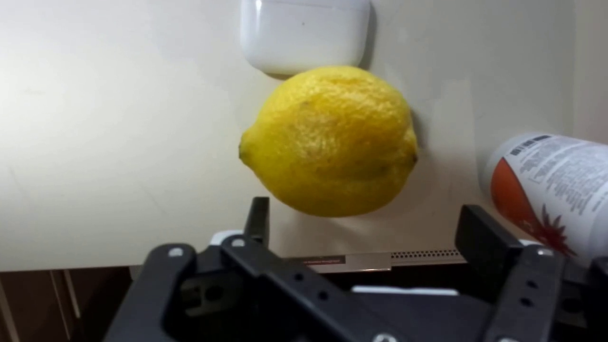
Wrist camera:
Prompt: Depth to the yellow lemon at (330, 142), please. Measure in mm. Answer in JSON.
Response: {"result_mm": 132}

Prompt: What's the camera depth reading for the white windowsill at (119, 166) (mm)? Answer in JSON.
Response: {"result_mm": 195}

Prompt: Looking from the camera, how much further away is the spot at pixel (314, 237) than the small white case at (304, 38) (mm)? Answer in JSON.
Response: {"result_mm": 42}

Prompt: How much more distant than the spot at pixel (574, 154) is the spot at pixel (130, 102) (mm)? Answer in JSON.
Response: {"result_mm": 47}

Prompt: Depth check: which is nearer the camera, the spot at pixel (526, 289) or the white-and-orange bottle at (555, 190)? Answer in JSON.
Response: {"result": "spot at pixel (526, 289)"}

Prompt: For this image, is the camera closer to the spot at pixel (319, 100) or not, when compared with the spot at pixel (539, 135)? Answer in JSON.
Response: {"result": true}

